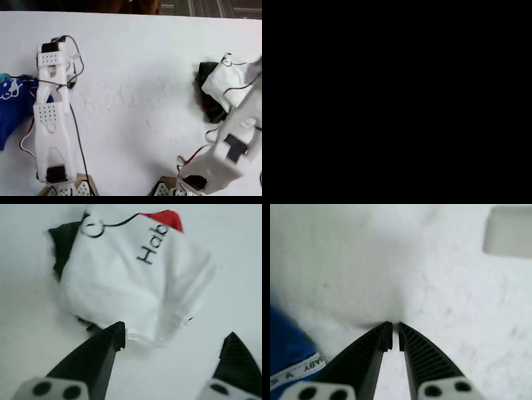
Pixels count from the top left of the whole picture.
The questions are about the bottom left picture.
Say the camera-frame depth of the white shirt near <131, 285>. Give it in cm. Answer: 20.9 cm
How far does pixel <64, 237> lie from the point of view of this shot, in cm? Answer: 22.8 cm
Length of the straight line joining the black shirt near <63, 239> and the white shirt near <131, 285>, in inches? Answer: 4.2 in
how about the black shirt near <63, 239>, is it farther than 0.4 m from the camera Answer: No
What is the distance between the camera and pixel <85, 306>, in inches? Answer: 8.0 in
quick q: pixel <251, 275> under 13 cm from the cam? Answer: No
